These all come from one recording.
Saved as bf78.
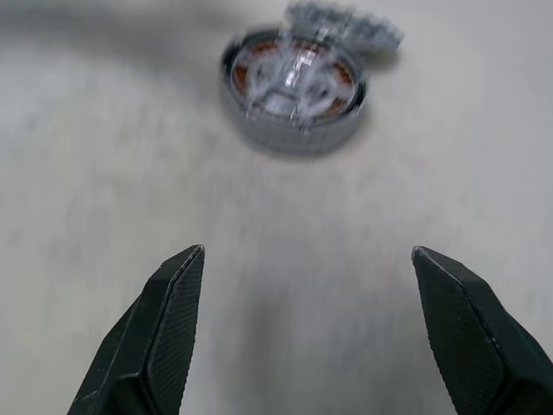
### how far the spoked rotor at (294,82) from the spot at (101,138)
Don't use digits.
five inches

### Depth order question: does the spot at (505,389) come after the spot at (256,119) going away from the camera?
nope

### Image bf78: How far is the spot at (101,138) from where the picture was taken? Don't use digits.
eight inches

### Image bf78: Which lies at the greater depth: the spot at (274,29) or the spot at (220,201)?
the spot at (274,29)

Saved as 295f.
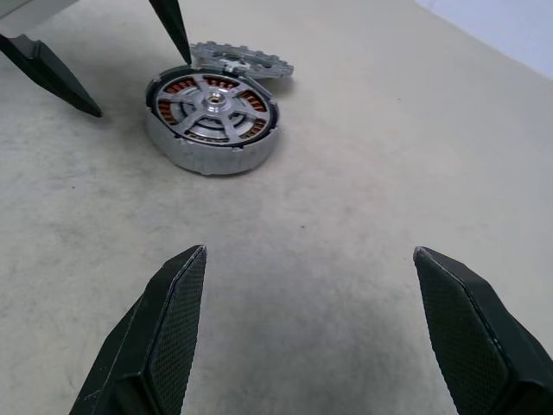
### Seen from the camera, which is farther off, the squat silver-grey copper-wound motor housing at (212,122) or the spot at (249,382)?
the squat silver-grey copper-wound motor housing at (212,122)

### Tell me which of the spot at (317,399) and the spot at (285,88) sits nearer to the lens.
the spot at (317,399)

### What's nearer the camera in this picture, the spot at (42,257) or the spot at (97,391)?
the spot at (97,391)

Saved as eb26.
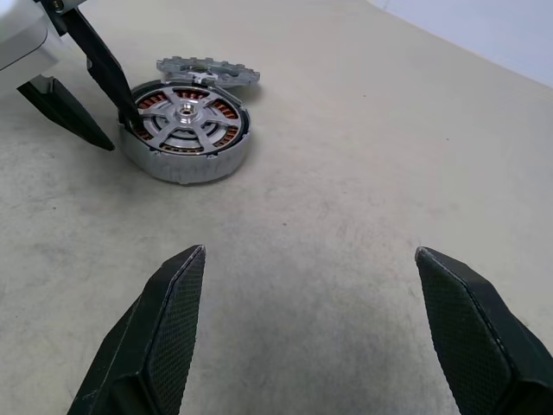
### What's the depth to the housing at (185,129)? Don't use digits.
nine inches

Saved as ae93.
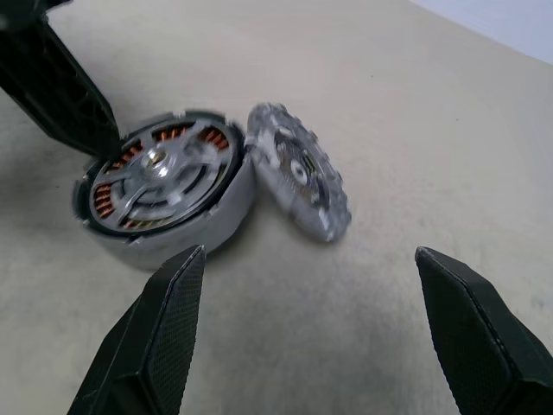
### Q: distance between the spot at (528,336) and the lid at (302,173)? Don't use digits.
five inches

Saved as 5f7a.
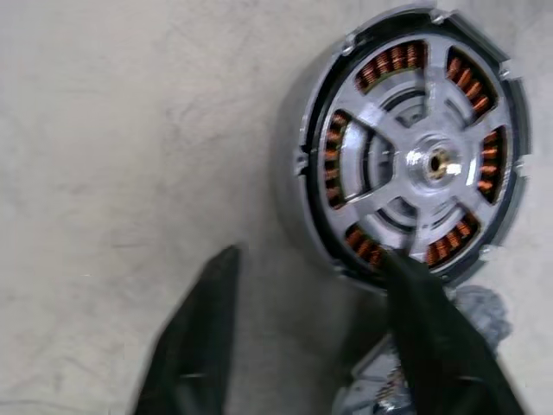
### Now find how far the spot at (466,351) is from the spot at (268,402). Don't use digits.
three inches

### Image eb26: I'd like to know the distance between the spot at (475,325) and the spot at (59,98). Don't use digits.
eight inches

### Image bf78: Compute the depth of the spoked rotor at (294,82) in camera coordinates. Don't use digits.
eight inches

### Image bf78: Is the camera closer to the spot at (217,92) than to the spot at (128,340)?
nope

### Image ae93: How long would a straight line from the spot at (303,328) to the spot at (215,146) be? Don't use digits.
four inches

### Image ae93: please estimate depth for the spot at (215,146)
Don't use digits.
seven inches

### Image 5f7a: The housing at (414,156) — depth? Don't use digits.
four inches

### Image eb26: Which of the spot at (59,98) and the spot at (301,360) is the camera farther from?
the spot at (59,98)

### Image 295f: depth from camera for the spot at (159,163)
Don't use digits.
nine inches

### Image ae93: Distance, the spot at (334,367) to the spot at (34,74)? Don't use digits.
seven inches

